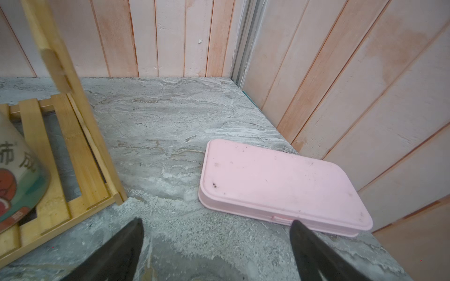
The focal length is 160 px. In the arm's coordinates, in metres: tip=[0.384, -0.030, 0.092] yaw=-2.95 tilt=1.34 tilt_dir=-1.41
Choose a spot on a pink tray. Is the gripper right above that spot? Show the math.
Pink tray: pixel (261, 183)
Where the gripper would land: (204, 268)
Error right in the picture ≈ 0.062 m
Error up in the picture ≈ 0.074 m
Picture right, in the arm's axes = (cos(yaw), sin(yaw)) = (cos(-2.95), sin(-2.95)) = (-0.982, -0.190)
Picture up, in the arm's axes = (-sin(yaw), cos(yaw)) = (0.190, -0.982)
Move = error right * picture right + error up * picture up = 0.062 * (-0.982, -0.190) + 0.074 * (0.190, -0.982) = (-0.047, -0.084) m
Goal = tip + move = (0.384, -0.030) + (-0.047, -0.084) = (0.337, -0.114) m
Distance to move = sqrt((-0.047)^2 + (-0.084)^2) = 0.096 m
Lined up (within 0.02 m)? 0.096 >= 0.02, so no
